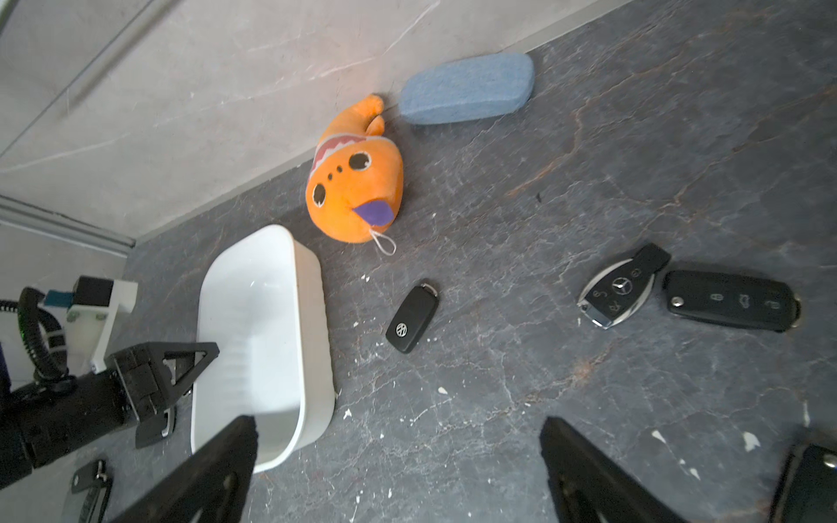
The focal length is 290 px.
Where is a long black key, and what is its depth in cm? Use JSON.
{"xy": [729, 299], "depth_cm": 20.1}
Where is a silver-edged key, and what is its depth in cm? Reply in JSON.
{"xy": [618, 292], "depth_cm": 22.9}
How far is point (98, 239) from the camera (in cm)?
66.2
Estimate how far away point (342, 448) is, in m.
0.308
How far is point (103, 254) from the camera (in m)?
0.674
